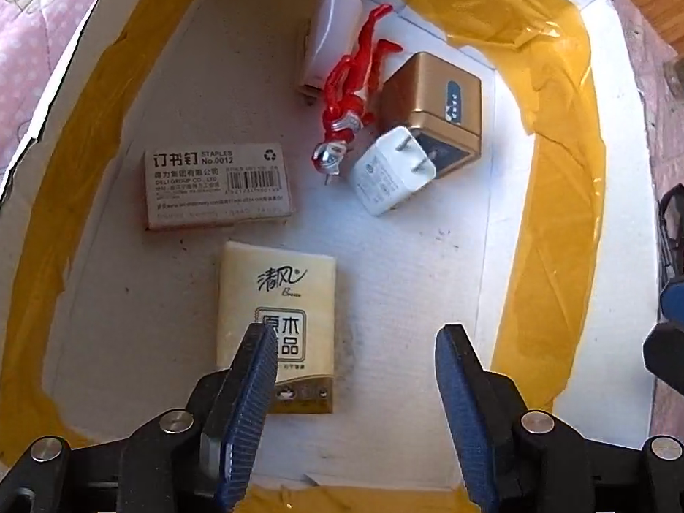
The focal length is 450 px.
sensor-to-white bottle at (332, 35) distance: 0.23 m
sensor-to-white cardboard box at (628, 247) distance: 0.18 m
sensor-to-white charger at (394, 170) distance: 0.22 m
sensor-to-gold tissue pack at (278, 298) distance: 0.19 m
sensor-to-gold cube at (435, 112) distance: 0.23 m
the white charger at (394, 170) span across: 0.03 m
